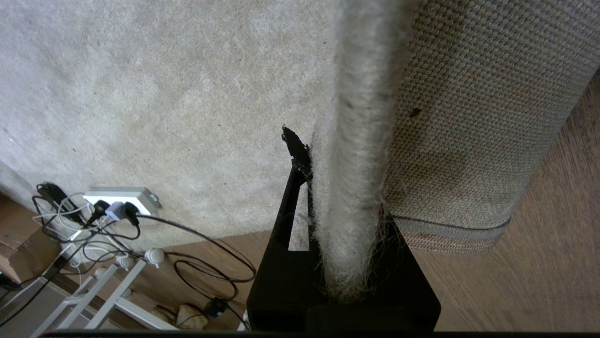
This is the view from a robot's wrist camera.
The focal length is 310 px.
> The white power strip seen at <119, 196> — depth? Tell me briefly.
It's roughly 69.8 centimeters from the lens.
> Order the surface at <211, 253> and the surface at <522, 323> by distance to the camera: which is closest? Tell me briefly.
The surface at <522, 323>, by the look of it.
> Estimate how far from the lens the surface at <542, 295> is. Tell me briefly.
About 48.7 centimeters from the camera.
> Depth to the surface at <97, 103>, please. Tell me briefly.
Somewhere near 54.3 centimeters.
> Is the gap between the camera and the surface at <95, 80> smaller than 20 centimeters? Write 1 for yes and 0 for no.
0
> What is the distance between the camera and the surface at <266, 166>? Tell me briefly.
Approximately 49.8 centimeters.
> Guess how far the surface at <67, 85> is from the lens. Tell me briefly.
Depth: 53.8 centimeters.
